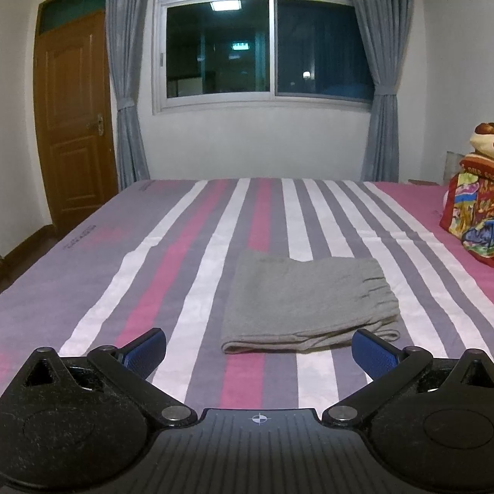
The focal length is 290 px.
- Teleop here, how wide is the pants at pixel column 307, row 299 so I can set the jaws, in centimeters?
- around 28.8 centimeters
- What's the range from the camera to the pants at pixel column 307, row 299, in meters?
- around 0.475 meters
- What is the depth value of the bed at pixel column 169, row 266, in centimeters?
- around 64.2 centimeters
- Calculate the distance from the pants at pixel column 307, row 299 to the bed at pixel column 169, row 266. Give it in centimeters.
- around 34.0 centimeters
